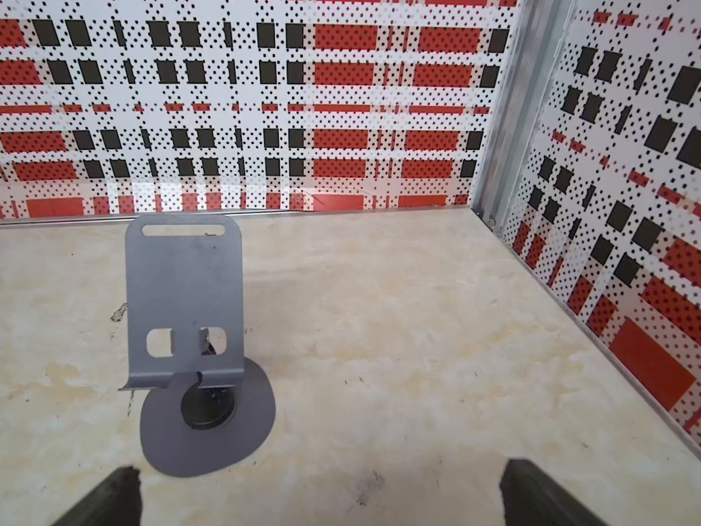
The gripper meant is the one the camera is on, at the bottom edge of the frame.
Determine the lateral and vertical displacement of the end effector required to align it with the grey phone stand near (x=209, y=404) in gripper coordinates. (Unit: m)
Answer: left by 0.072 m, then down by 0.083 m
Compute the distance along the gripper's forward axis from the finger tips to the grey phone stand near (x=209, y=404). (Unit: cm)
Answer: 11.9 cm
